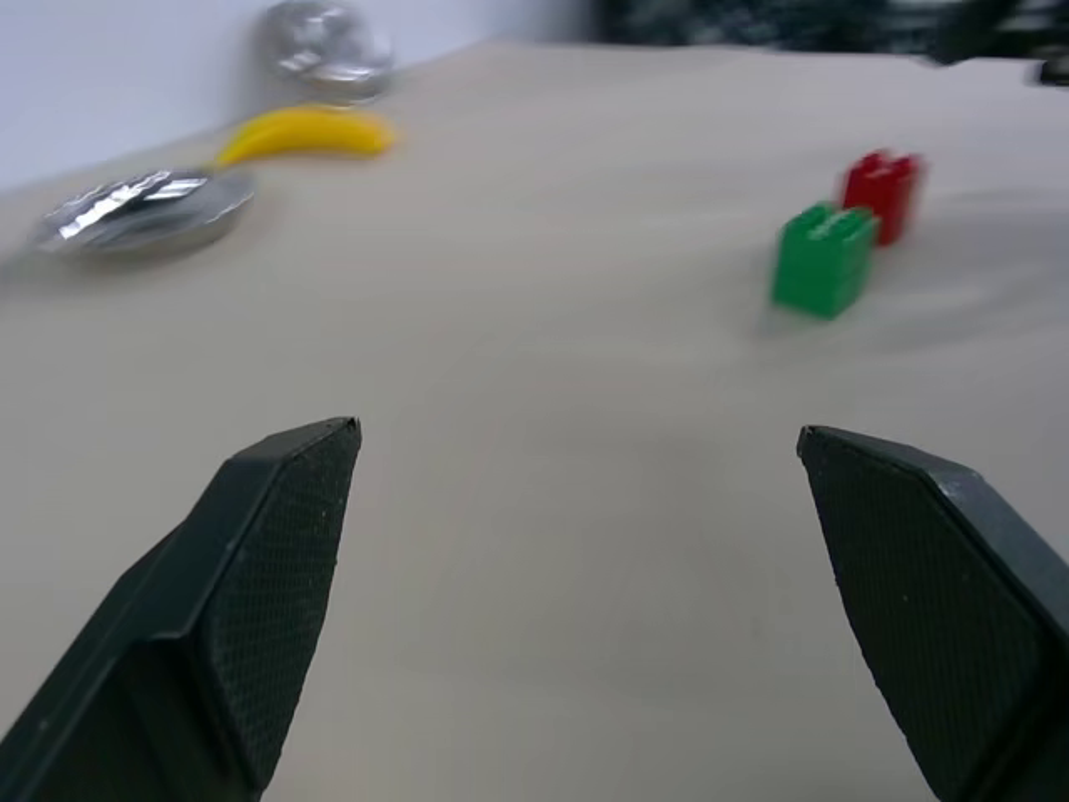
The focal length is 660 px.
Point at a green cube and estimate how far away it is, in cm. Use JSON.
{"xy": [825, 246], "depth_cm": 30.0}
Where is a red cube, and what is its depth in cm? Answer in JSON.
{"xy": [881, 184], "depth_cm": 34.9}
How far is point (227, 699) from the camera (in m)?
0.061
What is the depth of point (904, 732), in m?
0.074
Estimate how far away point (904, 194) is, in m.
0.355
